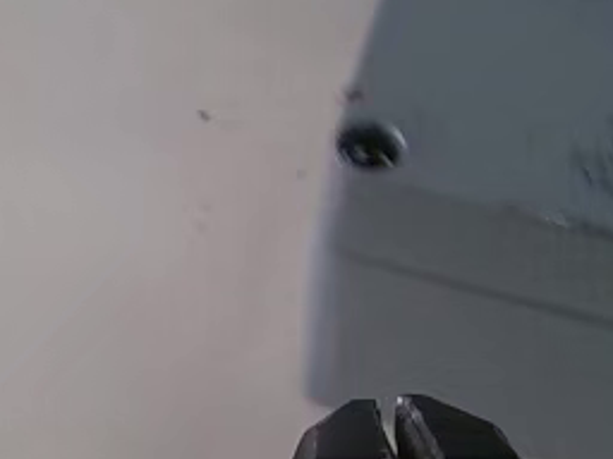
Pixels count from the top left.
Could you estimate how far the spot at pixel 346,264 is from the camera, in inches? 4.9 in
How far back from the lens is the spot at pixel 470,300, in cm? 12.5 cm
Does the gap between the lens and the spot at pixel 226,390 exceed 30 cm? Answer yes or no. no
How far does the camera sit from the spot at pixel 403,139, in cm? 11.6 cm
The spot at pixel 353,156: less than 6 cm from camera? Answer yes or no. no
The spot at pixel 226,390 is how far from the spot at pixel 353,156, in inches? 2.2 in
